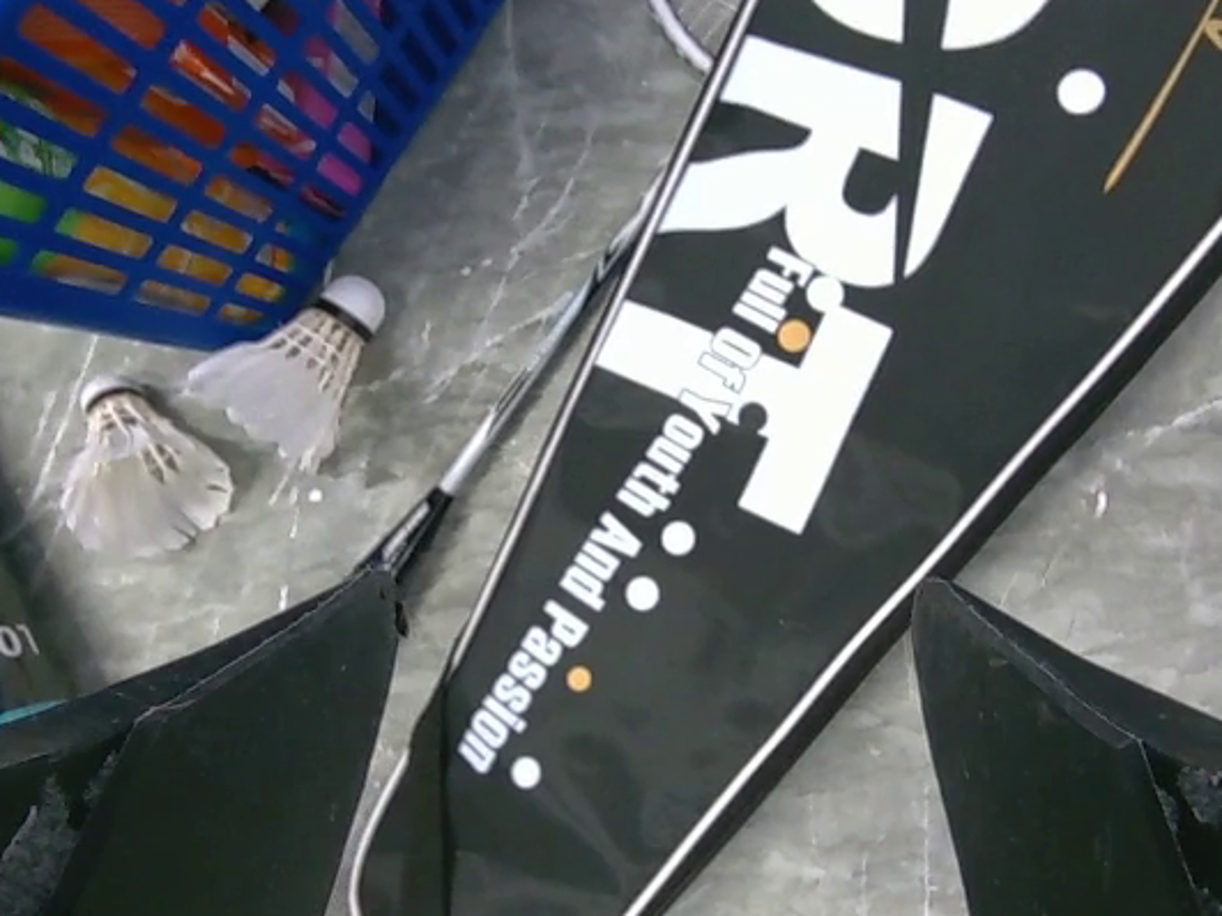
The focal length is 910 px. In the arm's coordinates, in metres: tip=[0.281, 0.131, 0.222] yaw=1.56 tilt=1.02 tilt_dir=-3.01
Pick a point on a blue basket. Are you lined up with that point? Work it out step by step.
Blue basket: at (162, 150)
Where the gripper would land, going straight down: (789, 599)
Offset right in the image ≈ -0.193 m
Offset up in the image ≈ 0.146 m
Image right, in the arm's axes = (cos(yaw), sin(yaw)) = (cos(1.56), sin(1.56)) = (0.011, 1.000)
Image up, in the arm's axes = (-sin(yaw), cos(yaw)) = (-1.000, 0.011)
Move = offset right × image right + offset up × image up = -0.193 × (0.011, 1.000) + 0.146 × (-1.000, 0.011) = (-0.148, -0.191) m
Target = tip + move = (0.281, 0.131) + (-0.148, -0.191) = (0.133, -0.060) m
Length of the move = √((-0.148)² + (-0.191)²) = 0.242 m
Lined up (within 0.02 m)? 0.242 ≥ 0.02, so no
